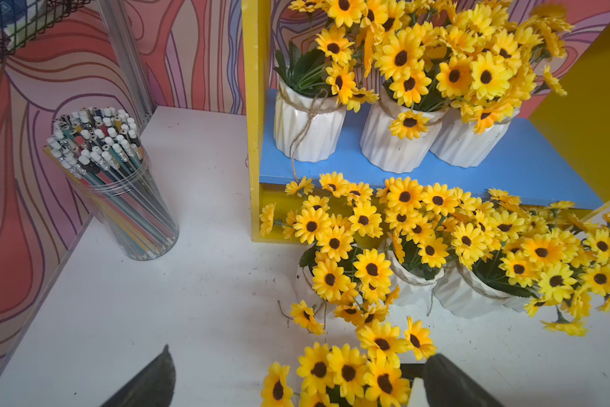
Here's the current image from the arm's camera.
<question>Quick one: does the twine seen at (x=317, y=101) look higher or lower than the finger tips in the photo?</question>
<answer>higher</answer>
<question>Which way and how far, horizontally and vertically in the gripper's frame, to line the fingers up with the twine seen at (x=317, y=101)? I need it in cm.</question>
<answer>right by 2.1 cm, up by 7.4 cm</answer>
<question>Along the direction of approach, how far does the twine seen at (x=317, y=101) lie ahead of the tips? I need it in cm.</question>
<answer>around 23.9 cm</answer>
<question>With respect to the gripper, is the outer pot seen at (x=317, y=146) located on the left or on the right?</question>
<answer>right</answer>
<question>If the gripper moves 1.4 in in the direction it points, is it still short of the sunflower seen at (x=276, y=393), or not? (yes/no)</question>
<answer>yes</answer>
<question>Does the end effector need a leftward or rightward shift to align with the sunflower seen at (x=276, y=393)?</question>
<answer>left</answer>
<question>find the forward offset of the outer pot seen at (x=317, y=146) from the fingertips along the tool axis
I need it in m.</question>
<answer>around 0.261 m</answer>
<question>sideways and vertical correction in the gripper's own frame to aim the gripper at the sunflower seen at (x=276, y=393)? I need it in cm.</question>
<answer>left by 1.6 cm, down by 11.6 cm</answer>
